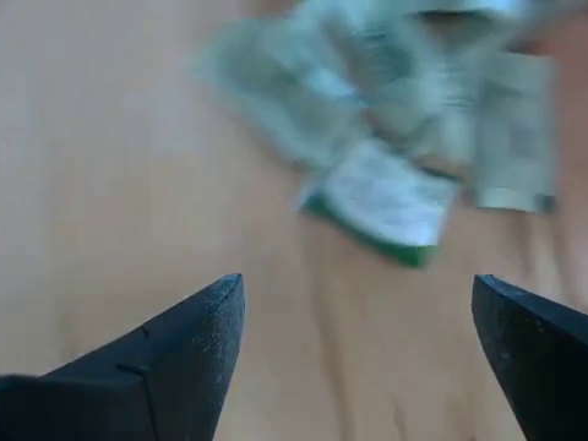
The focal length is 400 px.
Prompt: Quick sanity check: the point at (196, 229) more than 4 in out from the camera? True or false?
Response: True.

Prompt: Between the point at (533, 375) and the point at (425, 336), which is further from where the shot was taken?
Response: point at (425, 336)

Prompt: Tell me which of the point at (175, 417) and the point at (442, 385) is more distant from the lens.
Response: point at (442, 385)

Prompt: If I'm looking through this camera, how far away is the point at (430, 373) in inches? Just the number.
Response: 5.6

